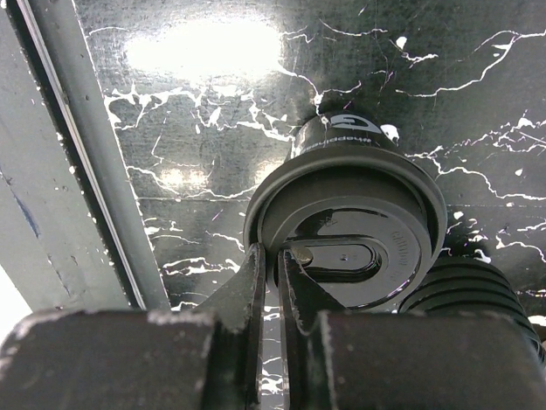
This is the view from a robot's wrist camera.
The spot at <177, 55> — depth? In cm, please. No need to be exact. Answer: Around 22 cm.
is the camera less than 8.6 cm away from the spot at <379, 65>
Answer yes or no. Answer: No.
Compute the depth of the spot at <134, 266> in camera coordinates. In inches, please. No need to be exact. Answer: 13 in, roughly.
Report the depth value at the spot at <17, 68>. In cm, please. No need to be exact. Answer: It's roughly 23 cm from the lens.
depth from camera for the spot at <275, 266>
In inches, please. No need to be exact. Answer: I'd estimate 6 in.
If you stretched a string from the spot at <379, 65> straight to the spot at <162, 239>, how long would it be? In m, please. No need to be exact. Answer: Around 0.22 m, point to point.
